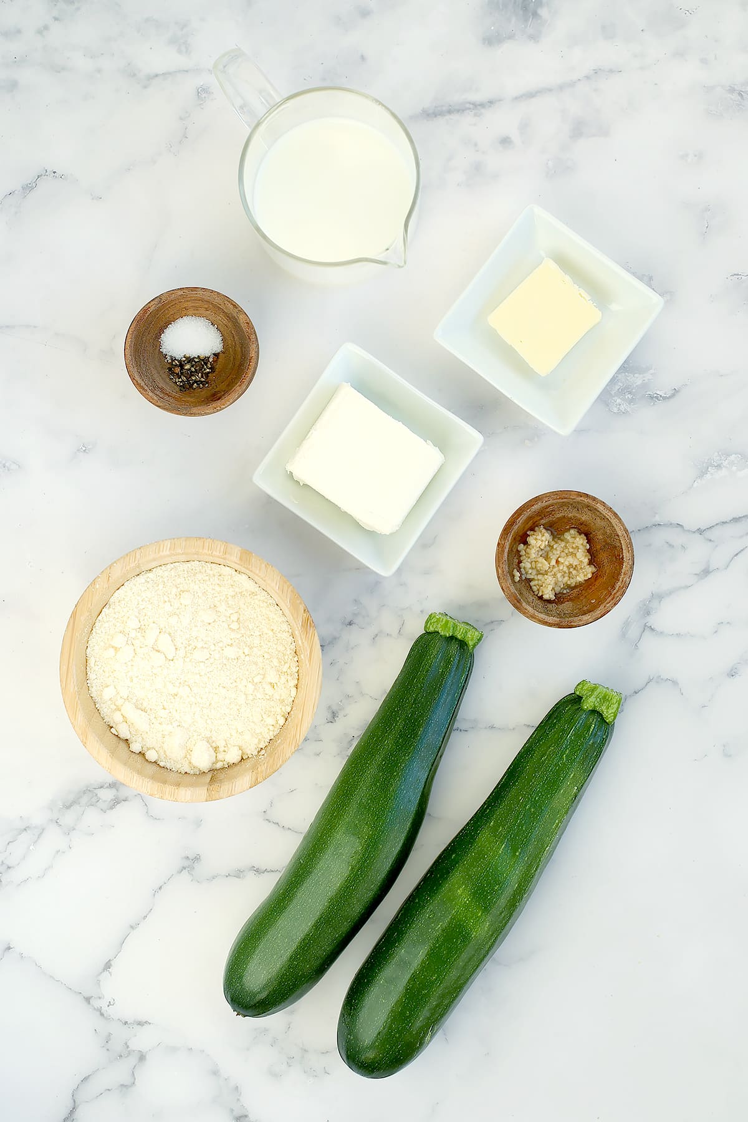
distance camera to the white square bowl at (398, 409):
547 mm
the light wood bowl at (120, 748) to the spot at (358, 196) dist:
267 mm
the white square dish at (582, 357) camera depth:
549 mm
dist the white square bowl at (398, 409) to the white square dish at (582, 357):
91 mm
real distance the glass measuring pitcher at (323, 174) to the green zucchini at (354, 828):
290 mm
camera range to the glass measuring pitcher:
506 mm
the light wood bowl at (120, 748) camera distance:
516 mm
